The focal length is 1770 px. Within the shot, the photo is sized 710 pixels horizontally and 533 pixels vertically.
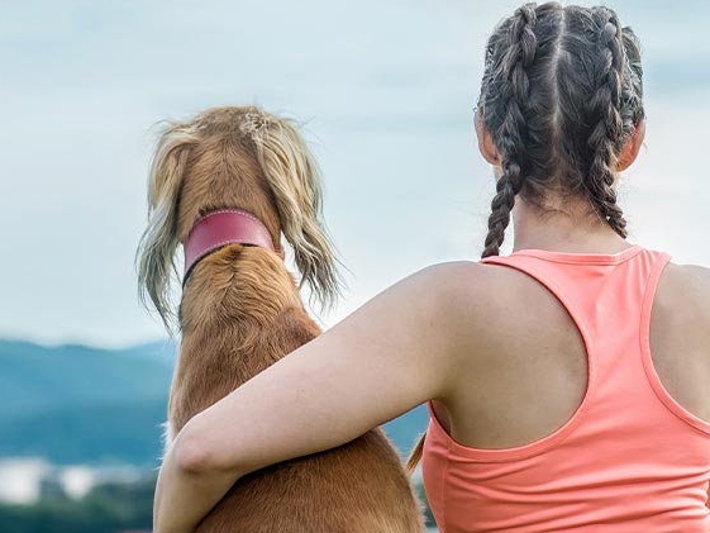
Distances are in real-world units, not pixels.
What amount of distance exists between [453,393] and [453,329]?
13 cm

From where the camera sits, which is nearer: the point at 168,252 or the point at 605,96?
the point at 605,96

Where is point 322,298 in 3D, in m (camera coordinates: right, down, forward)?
(-0.08, 0.08, 4.28)

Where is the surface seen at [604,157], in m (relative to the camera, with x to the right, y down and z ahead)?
(0.42, -0.18, 2.98)

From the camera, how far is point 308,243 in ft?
14.0

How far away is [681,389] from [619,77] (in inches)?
21.0

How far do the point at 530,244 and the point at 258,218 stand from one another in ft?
4.28

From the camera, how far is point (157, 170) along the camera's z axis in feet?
14.1

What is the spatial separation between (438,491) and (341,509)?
32cm

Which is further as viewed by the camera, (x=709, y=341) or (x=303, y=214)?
(x=303, y=214)

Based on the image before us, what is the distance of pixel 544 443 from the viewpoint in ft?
9.30

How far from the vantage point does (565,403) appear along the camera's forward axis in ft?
9.28

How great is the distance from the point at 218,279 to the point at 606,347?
1.36 metres

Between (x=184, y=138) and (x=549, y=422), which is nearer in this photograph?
(x=549, y=422)

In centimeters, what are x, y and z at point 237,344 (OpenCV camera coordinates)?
(-25, 17, 380)

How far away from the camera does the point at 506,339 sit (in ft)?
9.18

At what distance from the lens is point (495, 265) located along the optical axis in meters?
2.84

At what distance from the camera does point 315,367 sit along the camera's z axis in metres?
2.77

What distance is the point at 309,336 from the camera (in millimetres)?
3942

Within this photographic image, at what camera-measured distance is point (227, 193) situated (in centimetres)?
418

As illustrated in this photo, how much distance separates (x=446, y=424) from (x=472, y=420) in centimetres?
10
